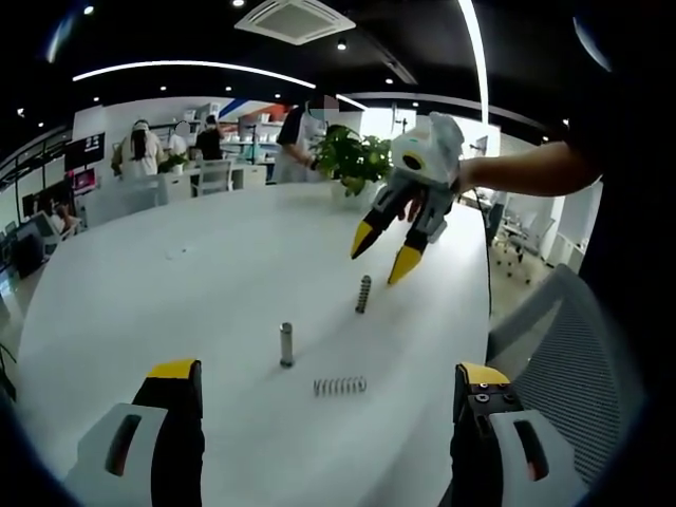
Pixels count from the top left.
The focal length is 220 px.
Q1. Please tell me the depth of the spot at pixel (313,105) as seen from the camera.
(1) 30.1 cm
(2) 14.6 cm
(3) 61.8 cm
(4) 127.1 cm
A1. 4

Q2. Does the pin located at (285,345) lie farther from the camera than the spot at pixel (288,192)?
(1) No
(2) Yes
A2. 1

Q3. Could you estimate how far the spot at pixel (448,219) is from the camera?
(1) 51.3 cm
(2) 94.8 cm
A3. 2

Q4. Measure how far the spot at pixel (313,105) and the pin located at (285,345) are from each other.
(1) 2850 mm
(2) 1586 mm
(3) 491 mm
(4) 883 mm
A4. 2

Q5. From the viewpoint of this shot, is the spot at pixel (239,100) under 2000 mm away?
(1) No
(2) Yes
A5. 1

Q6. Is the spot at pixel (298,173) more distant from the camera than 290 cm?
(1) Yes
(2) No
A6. 2

